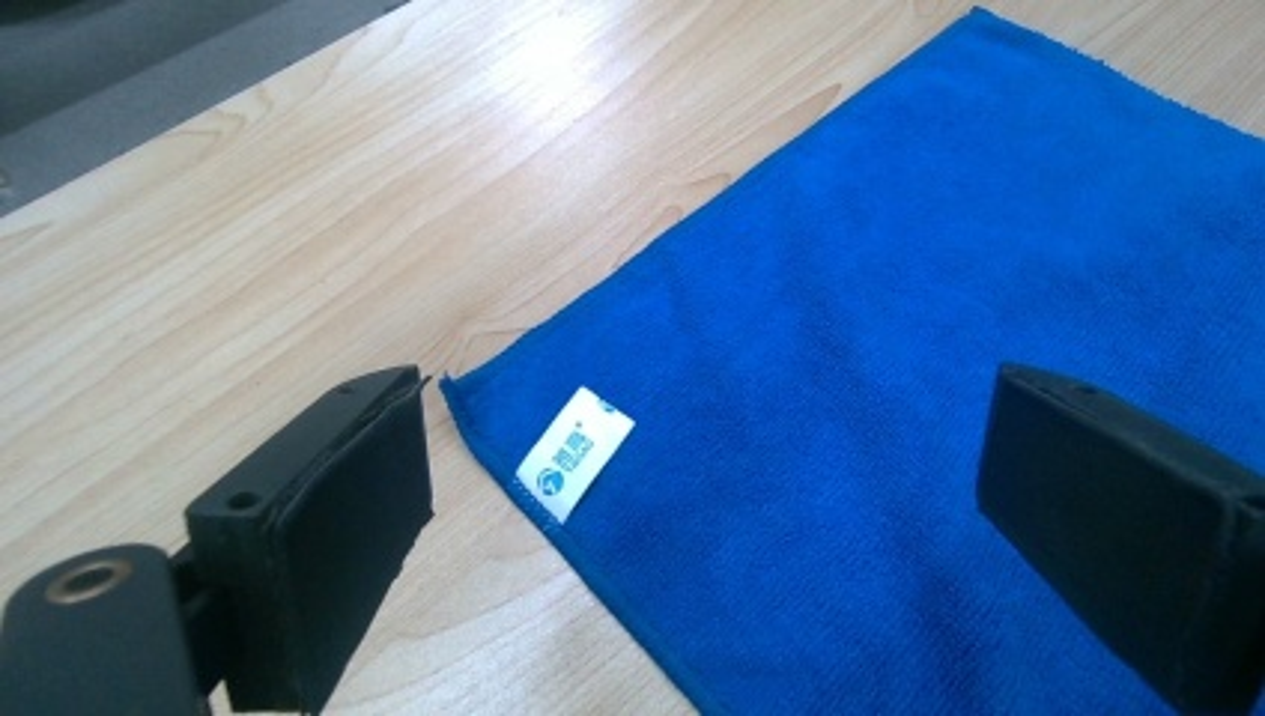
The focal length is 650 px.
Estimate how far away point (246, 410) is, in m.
0.205
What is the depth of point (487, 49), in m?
0.292
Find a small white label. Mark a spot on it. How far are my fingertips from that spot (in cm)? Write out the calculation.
Where the fingertips would meet: at (688, 400), depth ≈ 11.4 cm
Small white label: at (577, 446), depth ≈ 19.4 cm
Ahead = object depth − fingertip depth = 19.4 − 11.4 = 8.0 cm
Right of the fingertips ≈ -2.6 cm
Down from the fingertips ≈ 1.9 cm
Straight-line distance = √(ahead² + right² + down²) = √(8.0² + (-2.6)² + 1.9²) = 8.6 cm
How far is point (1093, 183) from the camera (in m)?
0.239
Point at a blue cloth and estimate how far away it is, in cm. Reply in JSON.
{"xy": [1006, 216], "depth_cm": 23.3}
